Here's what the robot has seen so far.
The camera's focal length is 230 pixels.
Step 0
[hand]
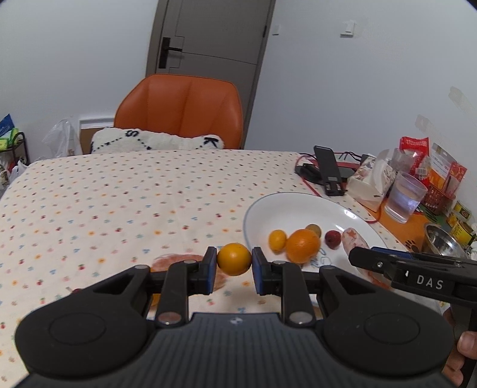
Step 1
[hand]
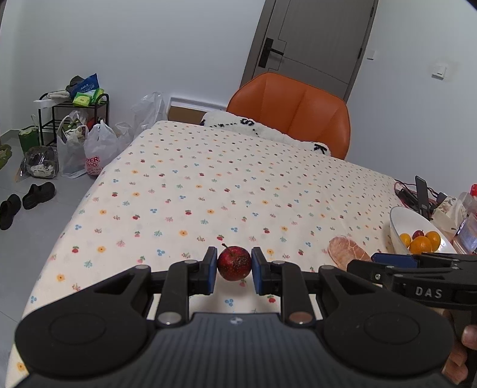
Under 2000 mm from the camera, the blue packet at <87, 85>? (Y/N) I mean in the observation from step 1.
Y
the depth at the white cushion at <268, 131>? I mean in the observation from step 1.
771 mm
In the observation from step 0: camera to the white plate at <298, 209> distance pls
328 mm
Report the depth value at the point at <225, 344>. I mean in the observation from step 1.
48 mm
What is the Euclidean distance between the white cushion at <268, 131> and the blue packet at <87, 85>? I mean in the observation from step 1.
1478 mm
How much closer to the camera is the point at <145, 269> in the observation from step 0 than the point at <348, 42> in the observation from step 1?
1247 mm
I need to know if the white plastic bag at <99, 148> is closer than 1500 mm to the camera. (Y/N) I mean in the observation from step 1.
Y
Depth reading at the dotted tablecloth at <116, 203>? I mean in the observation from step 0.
296 mm
